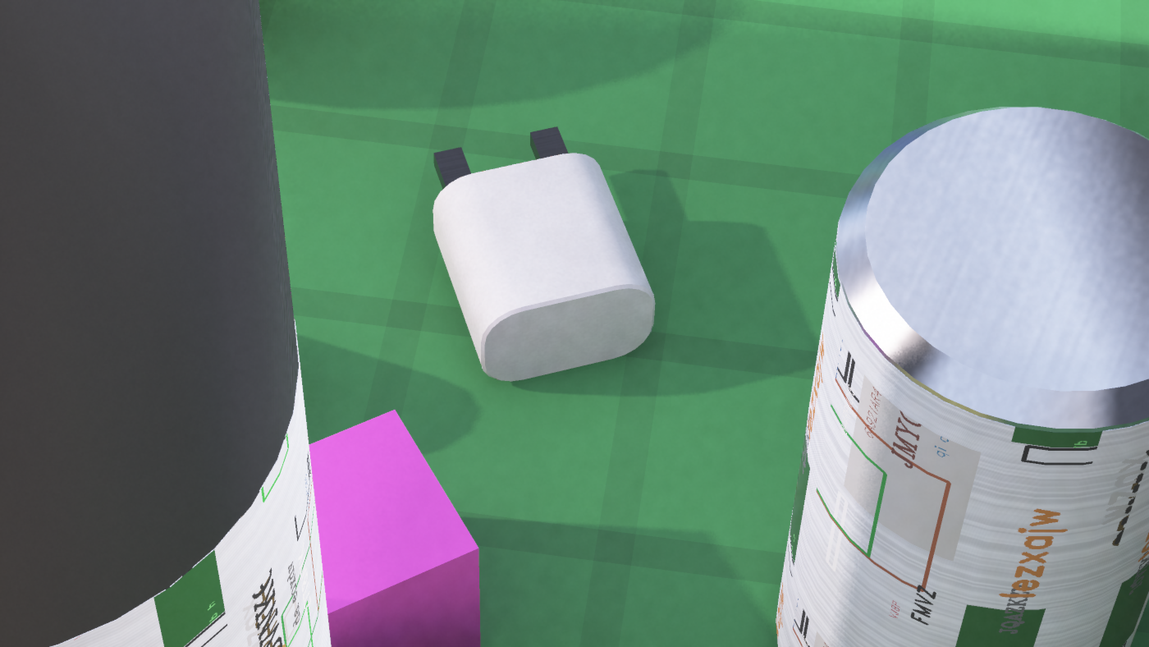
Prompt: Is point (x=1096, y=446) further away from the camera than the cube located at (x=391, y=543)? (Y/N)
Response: N

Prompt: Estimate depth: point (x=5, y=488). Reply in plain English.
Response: Around 275mm.

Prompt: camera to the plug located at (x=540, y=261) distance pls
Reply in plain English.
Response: Approximately 510mm.

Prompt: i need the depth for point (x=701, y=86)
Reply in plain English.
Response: Approximately 576mm.

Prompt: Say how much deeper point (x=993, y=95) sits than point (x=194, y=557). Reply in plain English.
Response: Estimated 268mm.

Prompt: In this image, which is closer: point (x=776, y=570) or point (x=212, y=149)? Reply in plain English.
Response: Point (x=212, y=149) is closest.

